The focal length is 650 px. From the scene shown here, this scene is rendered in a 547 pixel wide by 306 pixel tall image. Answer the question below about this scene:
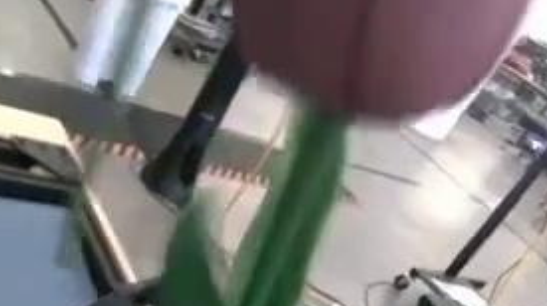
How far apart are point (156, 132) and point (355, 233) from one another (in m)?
1.170

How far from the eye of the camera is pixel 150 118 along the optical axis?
129.00 inches

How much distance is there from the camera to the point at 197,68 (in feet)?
14.764

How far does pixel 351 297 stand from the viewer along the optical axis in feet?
9.104

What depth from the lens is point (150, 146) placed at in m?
2.994

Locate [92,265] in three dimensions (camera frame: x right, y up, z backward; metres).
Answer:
(-0.151, -0.093, -0.516)

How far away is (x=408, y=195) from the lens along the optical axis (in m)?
4.417

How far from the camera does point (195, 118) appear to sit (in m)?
2.633

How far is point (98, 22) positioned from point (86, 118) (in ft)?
1.816

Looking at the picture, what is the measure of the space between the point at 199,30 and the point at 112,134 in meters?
1.811

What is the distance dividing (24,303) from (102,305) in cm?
39.2

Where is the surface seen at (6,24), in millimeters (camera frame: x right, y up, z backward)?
(-1411, 675, -3339)

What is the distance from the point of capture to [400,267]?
332.7 cm

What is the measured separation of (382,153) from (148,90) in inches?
82.60

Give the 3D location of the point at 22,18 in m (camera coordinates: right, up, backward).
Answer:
(-1.405, 0.747, -3.546)

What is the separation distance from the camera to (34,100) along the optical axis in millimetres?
2791

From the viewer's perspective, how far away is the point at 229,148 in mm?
3316
